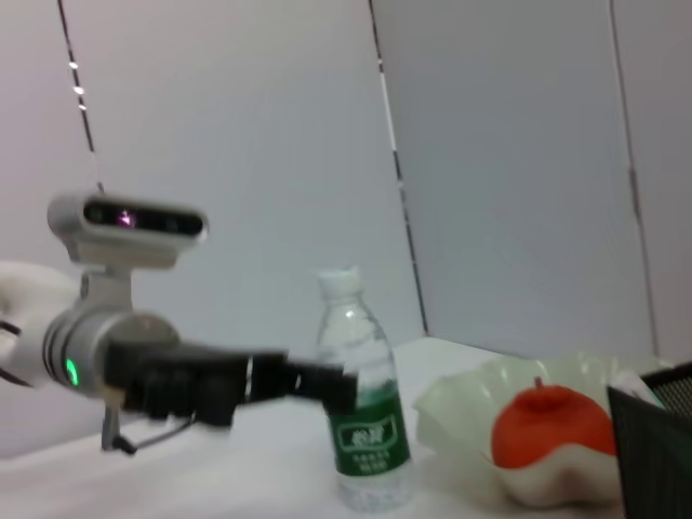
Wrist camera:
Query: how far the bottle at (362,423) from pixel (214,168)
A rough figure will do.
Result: ~501 millimetres
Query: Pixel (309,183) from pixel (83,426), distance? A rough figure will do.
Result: Roughly 432 millimetres.
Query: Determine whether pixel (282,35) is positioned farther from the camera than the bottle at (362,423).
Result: Yes
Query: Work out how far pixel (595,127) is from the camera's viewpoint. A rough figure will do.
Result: 636 millimetres from the camera.
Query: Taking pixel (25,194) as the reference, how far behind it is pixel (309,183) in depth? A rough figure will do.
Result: It's 137 millimetres deeper.
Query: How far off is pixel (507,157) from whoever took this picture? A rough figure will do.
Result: Approximately 756 millimetres.
